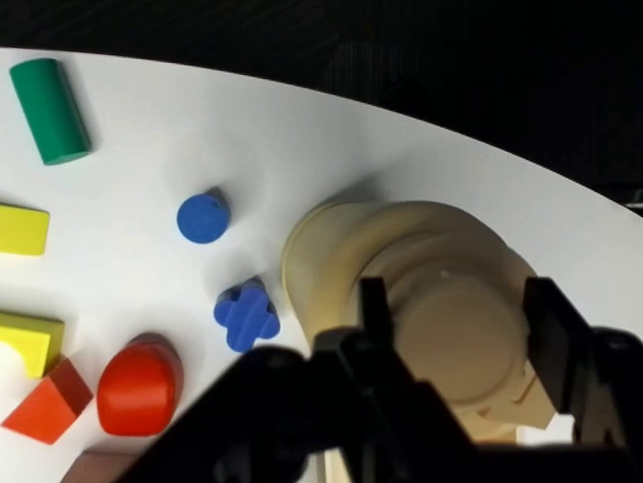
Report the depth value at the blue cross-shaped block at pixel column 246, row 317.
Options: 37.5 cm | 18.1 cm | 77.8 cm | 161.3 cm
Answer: 37.5 cm
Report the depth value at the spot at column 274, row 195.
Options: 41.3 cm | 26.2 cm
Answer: 41.3 cm
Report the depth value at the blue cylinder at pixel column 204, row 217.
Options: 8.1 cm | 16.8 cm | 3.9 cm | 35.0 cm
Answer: 35.0 cm
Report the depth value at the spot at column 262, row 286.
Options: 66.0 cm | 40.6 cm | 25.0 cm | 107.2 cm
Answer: 40.6 cm
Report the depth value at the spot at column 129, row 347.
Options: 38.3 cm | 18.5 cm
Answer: 38.3 cm
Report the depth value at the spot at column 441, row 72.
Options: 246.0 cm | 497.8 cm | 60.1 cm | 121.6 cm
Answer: 121.6 cm
